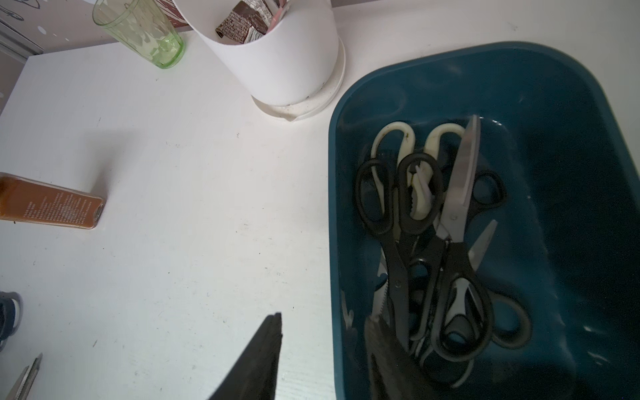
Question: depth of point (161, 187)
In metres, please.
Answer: roughly 0.280 m

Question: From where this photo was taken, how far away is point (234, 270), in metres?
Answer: roughly 0.230 m

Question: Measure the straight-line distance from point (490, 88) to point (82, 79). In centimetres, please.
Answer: roughly 58.8 cm

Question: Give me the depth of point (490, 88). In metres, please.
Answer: roughly 0.175 m

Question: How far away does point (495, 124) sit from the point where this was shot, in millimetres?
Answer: roughly 196 mm

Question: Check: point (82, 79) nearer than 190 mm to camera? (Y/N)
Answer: N

